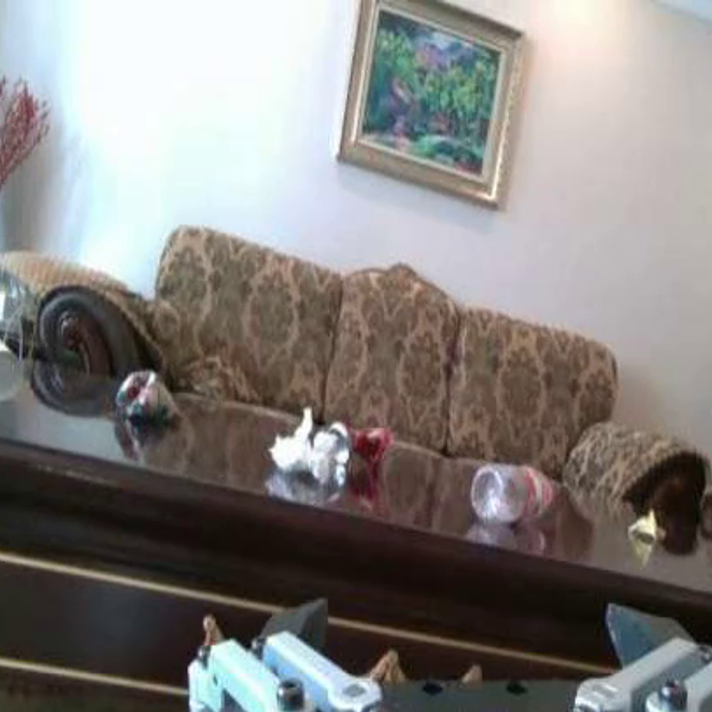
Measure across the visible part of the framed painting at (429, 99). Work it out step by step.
Real span ≈ 81.9 cm
Endpoints: (347, 89), (516, 110)
Span in the image = √((516 - 347)² + (110 - 89)²) = 170 px
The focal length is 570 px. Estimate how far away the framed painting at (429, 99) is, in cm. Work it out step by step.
Depth = focal length × real span / span in the image = 570 × 81.9 / 170 = 274.6 cm
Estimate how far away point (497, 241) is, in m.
2.827
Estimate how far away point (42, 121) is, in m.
2.510
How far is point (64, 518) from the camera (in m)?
0.638
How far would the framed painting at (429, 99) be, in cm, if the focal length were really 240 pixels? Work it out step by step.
Depth = focal length × real span / span in the image = 240 × 81.9 / 170 = 115.6 cm
